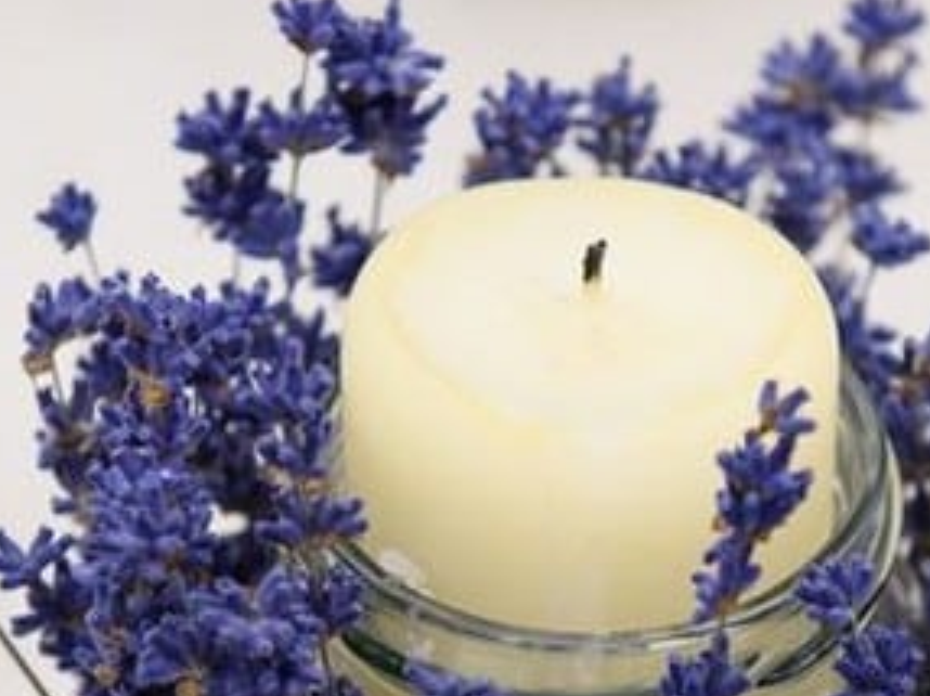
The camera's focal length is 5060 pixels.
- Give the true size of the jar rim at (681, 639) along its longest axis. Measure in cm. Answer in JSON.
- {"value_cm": 6.9}
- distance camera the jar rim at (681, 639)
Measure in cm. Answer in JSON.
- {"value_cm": 60.0}
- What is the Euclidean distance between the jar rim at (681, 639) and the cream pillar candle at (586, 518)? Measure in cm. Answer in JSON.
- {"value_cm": 1.9}
